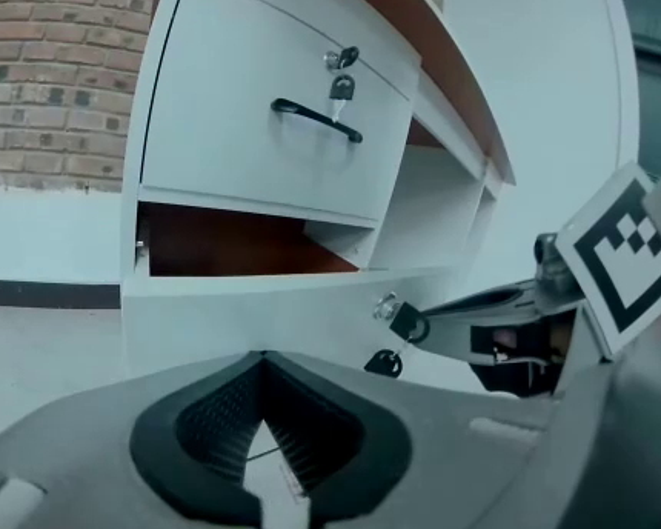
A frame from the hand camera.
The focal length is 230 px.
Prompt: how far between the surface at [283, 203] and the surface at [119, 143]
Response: around 58.3 centimeters

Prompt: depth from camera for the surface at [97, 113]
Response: around 31.5 centimeters

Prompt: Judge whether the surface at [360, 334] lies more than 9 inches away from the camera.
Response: no

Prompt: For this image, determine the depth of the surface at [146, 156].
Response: around 11.6 centimeters

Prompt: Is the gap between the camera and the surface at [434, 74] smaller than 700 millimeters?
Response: yes

